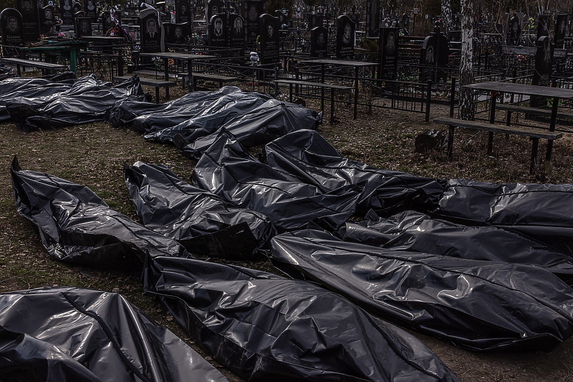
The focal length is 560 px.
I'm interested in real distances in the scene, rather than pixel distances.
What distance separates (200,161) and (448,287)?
13.9 ft

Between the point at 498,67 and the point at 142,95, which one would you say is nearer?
the point at 142,95

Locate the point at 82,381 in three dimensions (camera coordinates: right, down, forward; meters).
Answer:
(-1.02, 0.95, 2.81)

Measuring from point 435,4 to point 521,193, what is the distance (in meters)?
25.8

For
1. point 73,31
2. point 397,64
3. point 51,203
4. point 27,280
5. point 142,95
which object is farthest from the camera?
point 73,31

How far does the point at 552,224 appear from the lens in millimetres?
5348

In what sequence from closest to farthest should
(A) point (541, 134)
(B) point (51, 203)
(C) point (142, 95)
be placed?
(B) point (51, 203) < (A) point (541, 134) < (C) point (142, 95)

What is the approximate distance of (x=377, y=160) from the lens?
909 cm

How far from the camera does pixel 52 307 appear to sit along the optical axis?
3568 millimetres

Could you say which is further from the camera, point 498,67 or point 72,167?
point 498,67

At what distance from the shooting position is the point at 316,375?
11.2 feet

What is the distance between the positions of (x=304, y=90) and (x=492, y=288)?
11479 millimetres

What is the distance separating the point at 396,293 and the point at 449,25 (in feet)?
60.3

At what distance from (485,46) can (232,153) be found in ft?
60.0

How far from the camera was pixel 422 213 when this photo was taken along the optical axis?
254 inches

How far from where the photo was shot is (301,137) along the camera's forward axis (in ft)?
26.5

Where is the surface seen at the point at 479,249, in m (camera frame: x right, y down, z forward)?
(1.75, 0.53, 5.12)

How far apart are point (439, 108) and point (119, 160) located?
7817mm

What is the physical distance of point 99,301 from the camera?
364cm

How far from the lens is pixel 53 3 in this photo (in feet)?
119

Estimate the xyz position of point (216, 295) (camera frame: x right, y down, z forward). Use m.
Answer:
(-0.52, 0.77, 4.17)

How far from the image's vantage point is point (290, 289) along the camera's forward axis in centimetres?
399

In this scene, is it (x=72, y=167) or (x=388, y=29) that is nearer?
(x=72, y=167)
